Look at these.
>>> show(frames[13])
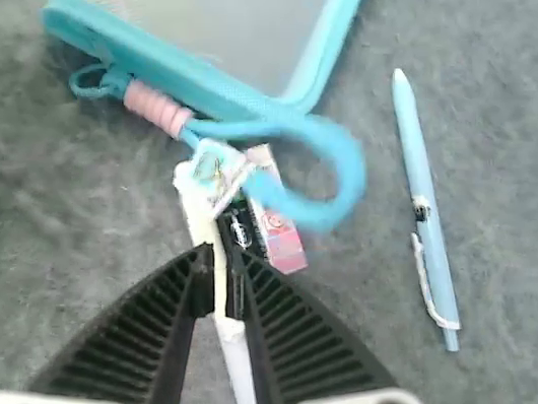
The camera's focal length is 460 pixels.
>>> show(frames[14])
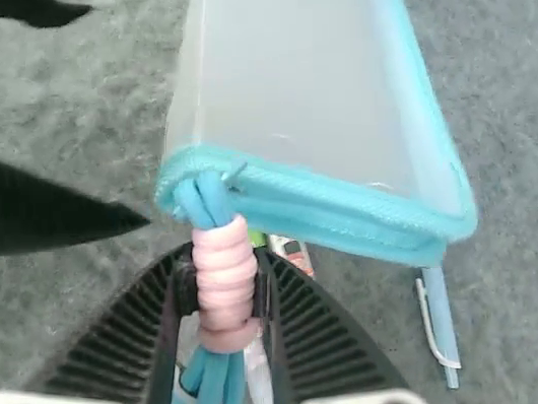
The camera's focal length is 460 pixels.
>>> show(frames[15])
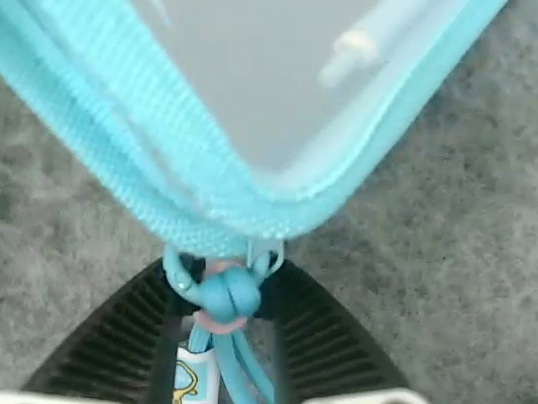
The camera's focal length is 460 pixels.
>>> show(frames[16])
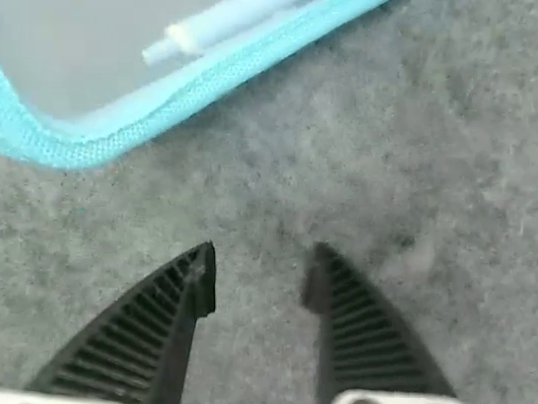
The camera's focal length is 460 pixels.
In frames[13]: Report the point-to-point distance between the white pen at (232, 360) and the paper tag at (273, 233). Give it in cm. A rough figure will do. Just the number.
6
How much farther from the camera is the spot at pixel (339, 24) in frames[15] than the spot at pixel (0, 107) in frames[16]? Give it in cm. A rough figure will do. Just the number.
4
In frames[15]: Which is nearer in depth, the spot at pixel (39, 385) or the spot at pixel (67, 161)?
spot at pixel (39, 385)
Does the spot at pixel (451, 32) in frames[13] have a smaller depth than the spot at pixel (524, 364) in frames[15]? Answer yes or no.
No
